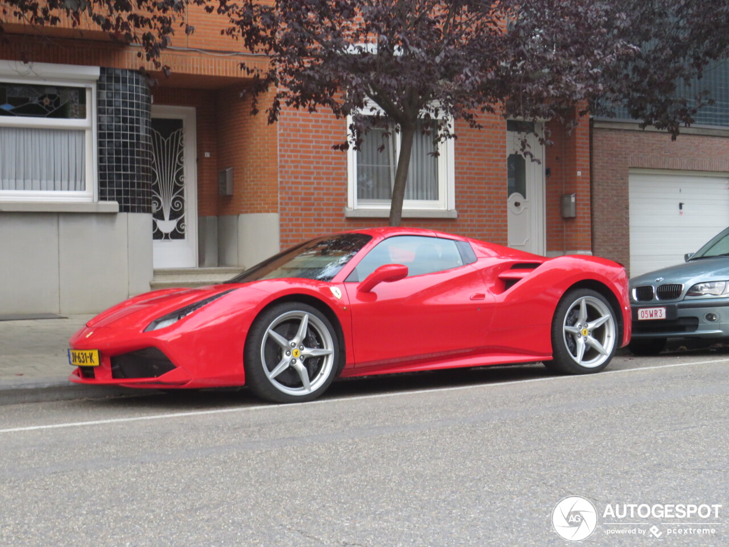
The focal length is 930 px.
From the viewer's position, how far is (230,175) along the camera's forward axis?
15008mm

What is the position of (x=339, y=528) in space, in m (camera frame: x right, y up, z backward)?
(-0.10, -1.02, -3.75)

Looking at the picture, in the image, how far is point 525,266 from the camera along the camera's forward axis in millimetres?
8148

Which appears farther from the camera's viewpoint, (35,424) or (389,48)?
(389,48)

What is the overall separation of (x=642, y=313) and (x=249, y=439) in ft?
18.1

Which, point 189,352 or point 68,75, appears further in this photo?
point 68,75

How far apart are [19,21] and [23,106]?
136cm

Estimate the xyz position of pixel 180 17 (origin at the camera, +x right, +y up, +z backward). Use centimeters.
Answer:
(-263, 366, -1337)

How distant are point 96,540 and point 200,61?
11.2 metres

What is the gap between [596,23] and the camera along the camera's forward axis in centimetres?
1098

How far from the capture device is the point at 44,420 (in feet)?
21.3

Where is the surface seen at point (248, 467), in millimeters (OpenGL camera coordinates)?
(-600, -998, -4812)

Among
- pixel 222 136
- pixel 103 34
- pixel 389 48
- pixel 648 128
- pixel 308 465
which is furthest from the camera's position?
pixel 648 128

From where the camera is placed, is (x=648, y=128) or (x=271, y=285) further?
(x=648, y=128)

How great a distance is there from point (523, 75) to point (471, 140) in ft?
17.0

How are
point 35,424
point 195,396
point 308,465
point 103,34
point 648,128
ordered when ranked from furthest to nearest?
1. point 648,128
2. point 103,34
3. point 195,396
4. point 35,424
5. point 308,465

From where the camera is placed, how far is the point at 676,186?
63.6 feet

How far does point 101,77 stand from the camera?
43.7 ft

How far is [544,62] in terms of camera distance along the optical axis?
10711mm

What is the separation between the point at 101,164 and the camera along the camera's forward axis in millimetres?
13320

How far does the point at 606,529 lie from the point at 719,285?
20.8 feet

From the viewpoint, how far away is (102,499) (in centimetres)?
423

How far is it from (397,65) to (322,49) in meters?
0.90
